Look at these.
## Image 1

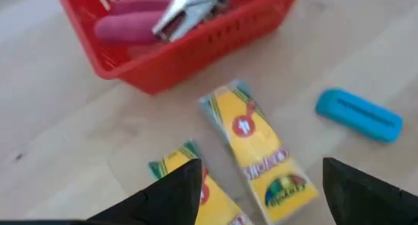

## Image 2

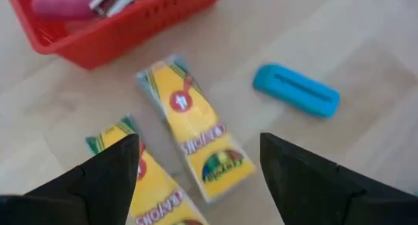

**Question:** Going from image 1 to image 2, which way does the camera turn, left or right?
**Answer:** right

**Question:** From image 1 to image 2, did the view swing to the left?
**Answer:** no

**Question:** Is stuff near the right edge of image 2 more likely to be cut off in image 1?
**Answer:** yes

